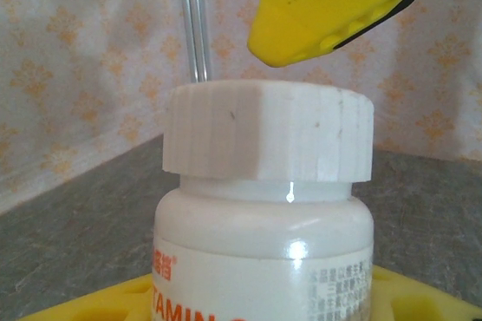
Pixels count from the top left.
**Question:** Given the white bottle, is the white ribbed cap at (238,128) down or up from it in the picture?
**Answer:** up

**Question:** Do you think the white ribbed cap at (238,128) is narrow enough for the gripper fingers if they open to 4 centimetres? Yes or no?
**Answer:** yes

